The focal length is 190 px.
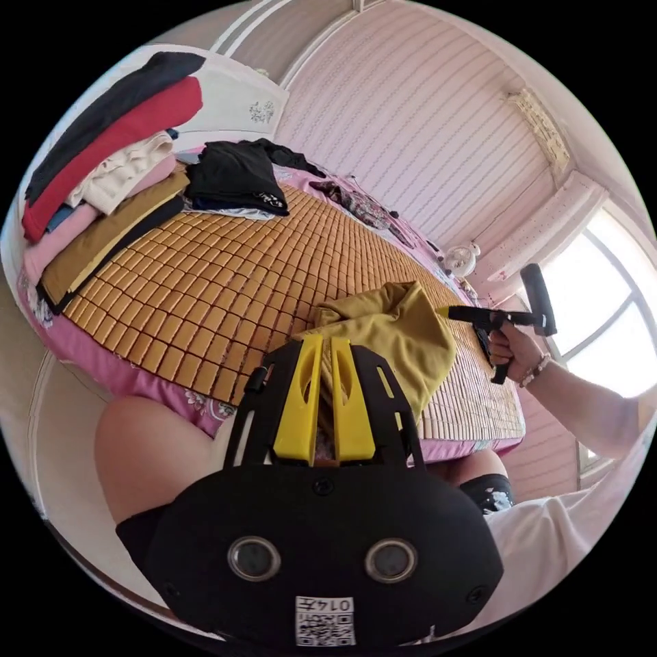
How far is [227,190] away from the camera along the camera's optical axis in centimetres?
26.7

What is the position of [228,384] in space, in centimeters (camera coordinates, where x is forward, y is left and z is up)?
(18.2, 10.8, -5.2)

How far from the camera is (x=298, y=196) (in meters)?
0.552

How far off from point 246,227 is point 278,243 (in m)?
0.079

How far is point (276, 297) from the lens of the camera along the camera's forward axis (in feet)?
0.902

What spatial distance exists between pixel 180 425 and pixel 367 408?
195 millimetres

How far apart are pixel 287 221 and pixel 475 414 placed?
0.692 metres

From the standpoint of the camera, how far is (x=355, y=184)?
1249 millimetres

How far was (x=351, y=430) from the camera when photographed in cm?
6.7

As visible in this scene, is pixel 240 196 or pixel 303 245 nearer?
pixel 240 196

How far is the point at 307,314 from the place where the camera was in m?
0.288

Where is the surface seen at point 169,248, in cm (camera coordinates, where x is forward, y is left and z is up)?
(21.9, 25.6, 13.6)

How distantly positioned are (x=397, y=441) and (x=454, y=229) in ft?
6.867

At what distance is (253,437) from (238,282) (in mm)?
245

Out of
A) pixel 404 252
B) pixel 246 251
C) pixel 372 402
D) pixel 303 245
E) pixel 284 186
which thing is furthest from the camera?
pixel 404 252

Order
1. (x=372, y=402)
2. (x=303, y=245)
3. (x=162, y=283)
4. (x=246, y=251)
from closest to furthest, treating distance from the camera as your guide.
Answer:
(x=372, y=402) → (x=162, y=283) → (x=246, y=251) → (x=303, y=245)

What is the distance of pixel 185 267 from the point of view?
219 millimetres

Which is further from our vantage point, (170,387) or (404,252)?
(404,252)

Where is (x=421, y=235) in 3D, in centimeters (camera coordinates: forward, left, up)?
(137.4, -74.9, 83.2)

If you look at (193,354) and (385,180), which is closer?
(193,354)

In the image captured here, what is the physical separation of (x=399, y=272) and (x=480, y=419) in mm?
515

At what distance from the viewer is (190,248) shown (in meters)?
0.240

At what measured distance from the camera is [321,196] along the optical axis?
26.22 inches
